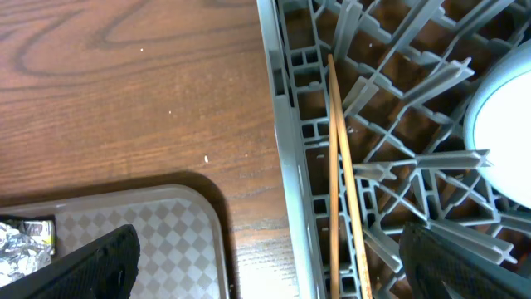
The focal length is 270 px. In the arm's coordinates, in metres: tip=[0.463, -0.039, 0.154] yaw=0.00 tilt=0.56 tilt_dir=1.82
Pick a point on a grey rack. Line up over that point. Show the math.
Grey rack: at (425, 179)
Where the gripper would land: (289, 204)
Error right in the image: about 0.116 m
Error up in the image: about 0.025 m
Image right, in the arm's axes = (cos(yaw), sin(yaw)) = (cos(0.00), sin(0.00)) = (1.000, 0.000)
Image up, in the arm's axes = (-sin(yaw), cos(yaw)) = (0.000, 1.000)
Move = error right * image right + error up * image up = 0.116 * (1.000, 0.000) + 0.025 * (0.000, 1.000) = (0.116, 0.025) m
Target = tip + move = (0.463, -0.039) + (0.116, 0.025) = (0.579, -0.014) m
Distance to move = sqrt(0.116^2 + 0.025^2) = 0.119 m
Lined up already (within 0.02 m)? 0.119 >= 0.02, so no
